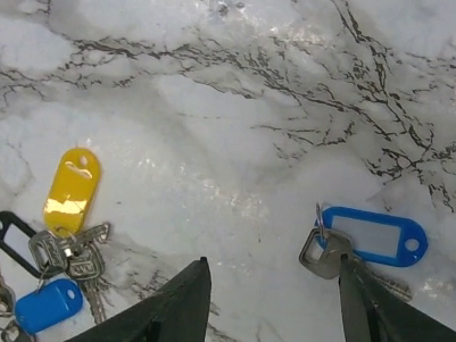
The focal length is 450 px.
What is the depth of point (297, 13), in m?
0.183
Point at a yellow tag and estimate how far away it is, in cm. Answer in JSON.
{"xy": [77, 173], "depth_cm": 22.5}
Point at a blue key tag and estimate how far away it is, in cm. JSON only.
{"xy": [57, 301], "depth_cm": 24.7}
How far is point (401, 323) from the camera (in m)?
0.091
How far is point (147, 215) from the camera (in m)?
0.223
